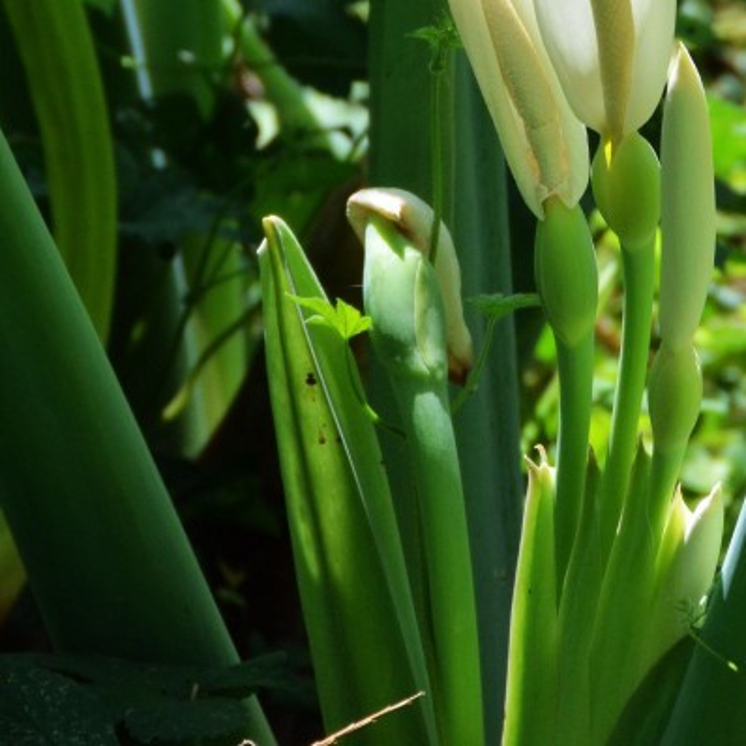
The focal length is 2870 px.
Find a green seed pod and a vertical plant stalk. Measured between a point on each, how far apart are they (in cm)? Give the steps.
Green seed pod: at (628, 190), depth: about 33.2 cm
Vertical plant stalk: at (628, 377), depth: about 33.9 cm
Gap in the image plane: about 2.2 cm
Depth gap = 33.9 - 33.2 = 0.7 cm
Distance = sqrt(gap in the image plane^2 + depth gap^2) = sqrt(2.2^2 + 0.7^2) = 2.3 cm
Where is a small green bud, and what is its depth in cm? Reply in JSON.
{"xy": [685, 203], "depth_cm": 33.7}
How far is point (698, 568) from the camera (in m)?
0.356
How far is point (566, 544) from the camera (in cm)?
35.8
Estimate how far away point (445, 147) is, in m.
0.383
